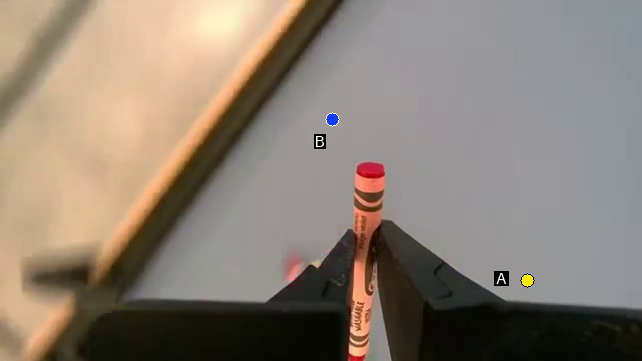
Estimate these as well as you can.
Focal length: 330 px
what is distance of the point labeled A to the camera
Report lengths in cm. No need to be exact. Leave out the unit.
23

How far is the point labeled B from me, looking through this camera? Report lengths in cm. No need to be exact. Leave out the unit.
25

